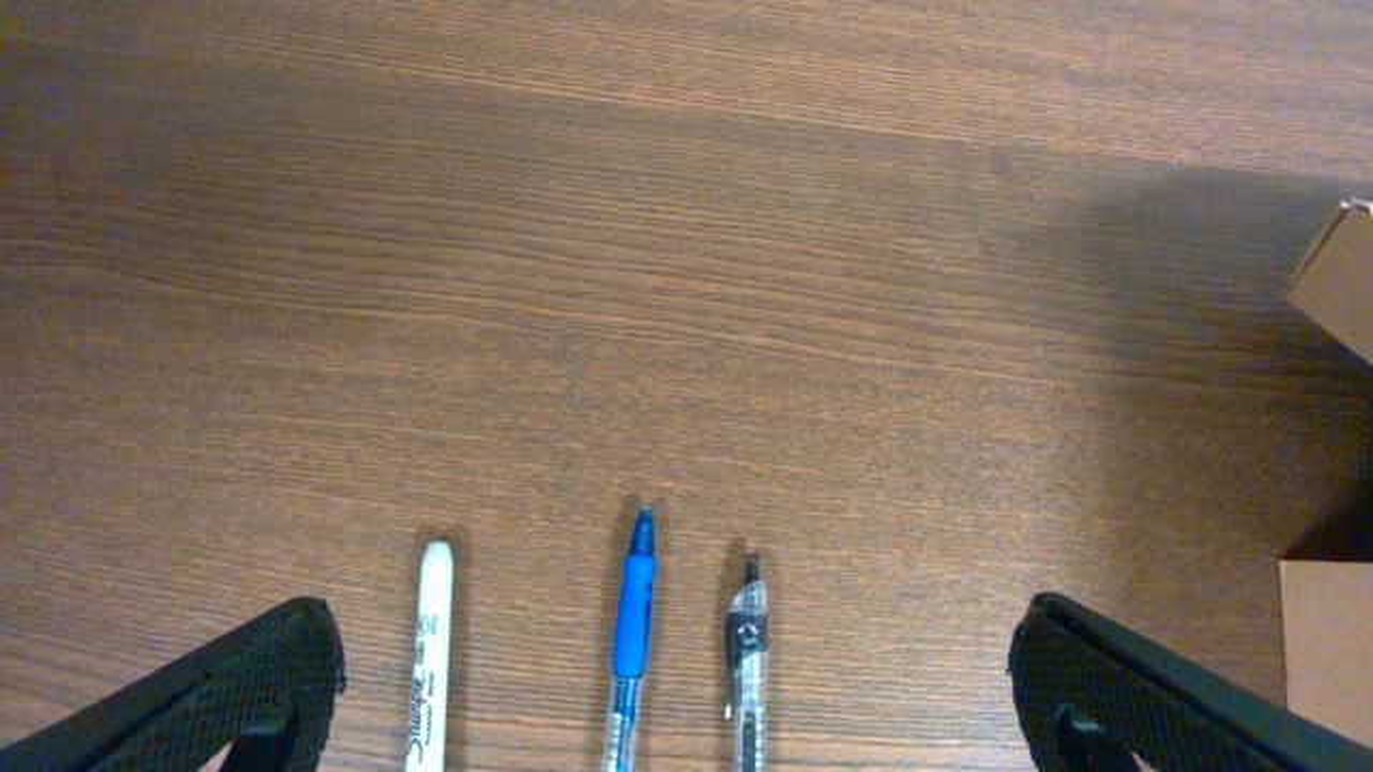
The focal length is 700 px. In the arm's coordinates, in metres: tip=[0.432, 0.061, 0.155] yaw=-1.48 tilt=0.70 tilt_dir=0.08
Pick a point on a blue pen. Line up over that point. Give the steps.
Blue pen: pixel (640, 565)
Where the gripper would land: (676, 591)
Gap right in the picture ≈ -0.013 m
Gap up in the picture ≈ 0.009 m
Picture right, in the arm's axes = (cos(yaw), sin(yaw)) = (cos(-1.48), sin(-1.48)) = (0.091, -0.996)
Picture up, in the arm's axes = (-sin(yaw), cos(yaw)) = (0.996, 0.091)
Move = gap right × picture right + gap up × picture up = -0.013 × (0.091, -0.996) + 0.009 × (0.996, 0.091) = (0.008, 0.014) m
Target = tip + move = (0.432, 0.061) + (0.008, 0.014) = (0.440, 0.075) m
Distance to move = √(0.008² + 0.014²) = 0.016 m
Lined up before the move (within 0.02 m)? 0.016 < 0.02, so yes
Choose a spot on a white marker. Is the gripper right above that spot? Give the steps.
White marker: pixel (436, 569)
Where the gripper would land: (676, 591)
Gap right in the picture ≈ -0.085 m
Gap up in the picture ≈ 0.006 m
Picture right, in the arm's axes = (cos(yaw), sin(yaw)) = (cos(-1.48), sin(-1.48)) = (0.091, -0.996)
Picture up, in the arm's axes = (-sin(yaw), cos(yaw)) = (0.996, 0.091)
Move = gap right × picture right + gap up × picture up = -0.085 × (0.091, -0.996) + 0.006 × (0.996, 0.091) = (-0.002, 0.085) m
Target = tip + move = (0.432, 0.061) + (-0.002, 0.085) = (0.430, 0.146) m
Distance to move = √((-0.002)² + 0.085²) = 0.085 m
Lined up (within 0.02 m)? 0.085 ≥ 0.02, so no
